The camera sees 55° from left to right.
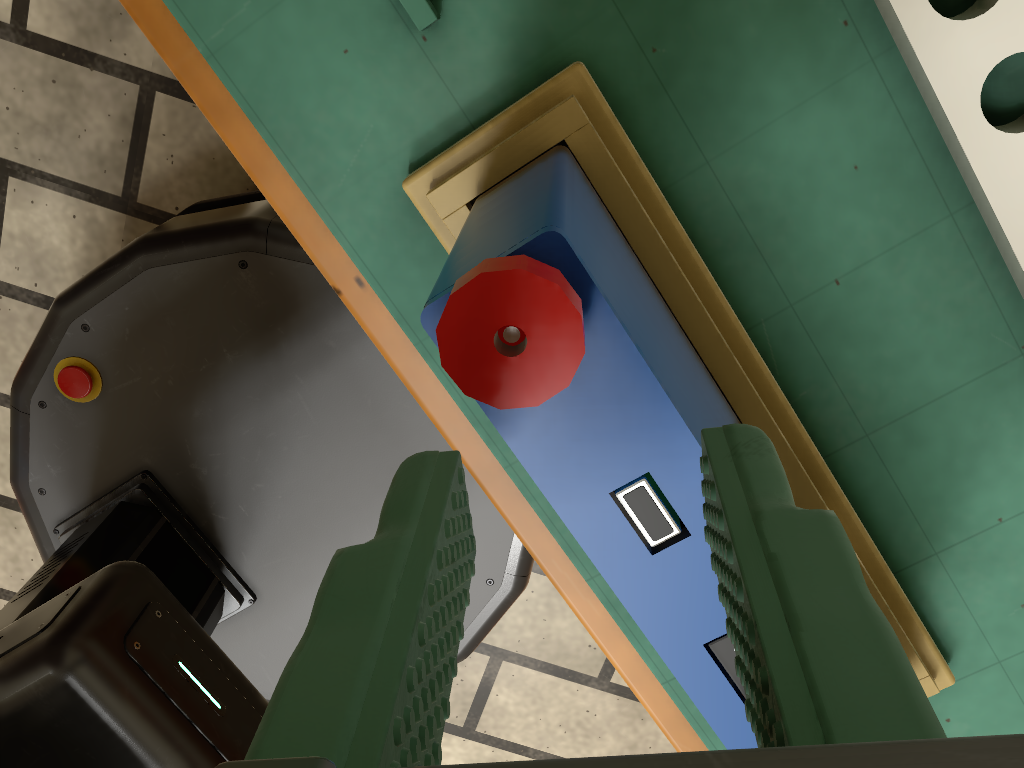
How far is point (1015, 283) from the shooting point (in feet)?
0.925

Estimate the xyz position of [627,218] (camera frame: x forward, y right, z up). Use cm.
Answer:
(26.5, 3.1, 4.5)

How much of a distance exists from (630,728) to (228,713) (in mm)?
979

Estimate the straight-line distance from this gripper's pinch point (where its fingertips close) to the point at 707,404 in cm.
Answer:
8.2

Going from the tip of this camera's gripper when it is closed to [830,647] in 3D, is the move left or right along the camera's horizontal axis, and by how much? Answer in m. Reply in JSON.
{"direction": "right", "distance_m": 0.021}

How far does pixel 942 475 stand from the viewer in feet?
1.004

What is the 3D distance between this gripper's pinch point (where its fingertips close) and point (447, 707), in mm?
48

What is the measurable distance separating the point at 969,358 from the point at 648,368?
15.8 centimetres

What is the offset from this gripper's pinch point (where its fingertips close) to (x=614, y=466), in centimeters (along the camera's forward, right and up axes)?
(2.5, 0.8, 0.2)

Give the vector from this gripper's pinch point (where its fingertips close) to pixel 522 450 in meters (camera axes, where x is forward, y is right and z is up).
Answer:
(0.025, -0.010, 0.005)

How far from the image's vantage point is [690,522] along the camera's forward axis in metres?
0.191

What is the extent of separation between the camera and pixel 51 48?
1.077 meters

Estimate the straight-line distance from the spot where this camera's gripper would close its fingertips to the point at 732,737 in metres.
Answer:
0.083

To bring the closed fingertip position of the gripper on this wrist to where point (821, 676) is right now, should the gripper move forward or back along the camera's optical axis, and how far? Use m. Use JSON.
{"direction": "back", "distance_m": 0.066}

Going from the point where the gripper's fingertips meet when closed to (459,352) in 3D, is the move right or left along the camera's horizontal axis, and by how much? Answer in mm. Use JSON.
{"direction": "left", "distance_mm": 21}

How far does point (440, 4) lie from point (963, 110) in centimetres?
14.0

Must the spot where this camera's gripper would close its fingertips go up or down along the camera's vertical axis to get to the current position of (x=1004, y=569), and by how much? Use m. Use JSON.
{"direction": "down", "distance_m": 0.043}

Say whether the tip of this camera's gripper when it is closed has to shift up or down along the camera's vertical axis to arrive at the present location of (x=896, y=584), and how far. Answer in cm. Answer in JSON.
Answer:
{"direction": "down", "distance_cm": 4.6}

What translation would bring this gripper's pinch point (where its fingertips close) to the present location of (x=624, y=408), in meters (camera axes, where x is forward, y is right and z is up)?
(0.020, 0.009, 0.013)

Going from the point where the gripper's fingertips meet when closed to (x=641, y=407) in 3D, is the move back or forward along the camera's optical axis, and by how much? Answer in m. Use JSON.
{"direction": "forward", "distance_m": 0.020}
